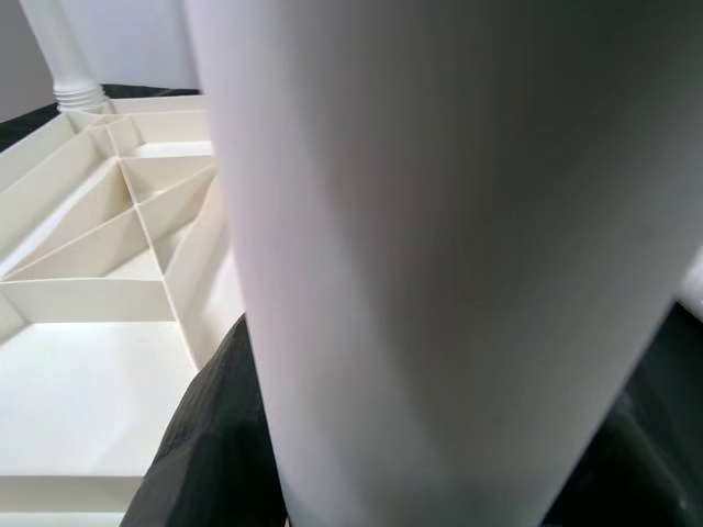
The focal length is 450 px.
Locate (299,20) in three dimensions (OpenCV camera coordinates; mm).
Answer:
(-5, -24, 44)

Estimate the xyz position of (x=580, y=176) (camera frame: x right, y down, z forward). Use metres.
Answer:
(0.024, -0.008, 0.046)

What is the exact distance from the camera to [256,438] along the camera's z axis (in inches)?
2.37

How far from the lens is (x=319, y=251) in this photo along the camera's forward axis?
0.054m

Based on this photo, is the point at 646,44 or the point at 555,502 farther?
the point at 555,502

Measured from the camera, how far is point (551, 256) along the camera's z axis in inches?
1.96

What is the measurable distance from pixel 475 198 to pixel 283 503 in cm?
5.0

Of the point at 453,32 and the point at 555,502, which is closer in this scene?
the point at 453,32

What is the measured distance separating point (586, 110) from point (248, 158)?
0.037 meters

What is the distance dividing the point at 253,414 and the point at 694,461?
0.060m

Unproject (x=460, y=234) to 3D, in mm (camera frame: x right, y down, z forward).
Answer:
(12, -3, 49)

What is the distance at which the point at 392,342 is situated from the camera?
0.056 meters

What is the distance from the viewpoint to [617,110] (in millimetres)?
43

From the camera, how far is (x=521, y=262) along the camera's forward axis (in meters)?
0.050

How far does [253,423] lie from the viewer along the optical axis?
6.0 cm

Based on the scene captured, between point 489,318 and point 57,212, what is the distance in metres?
0.378

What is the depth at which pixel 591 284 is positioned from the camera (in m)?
0.052

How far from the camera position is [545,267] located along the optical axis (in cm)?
5.0

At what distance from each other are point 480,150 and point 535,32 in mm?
11
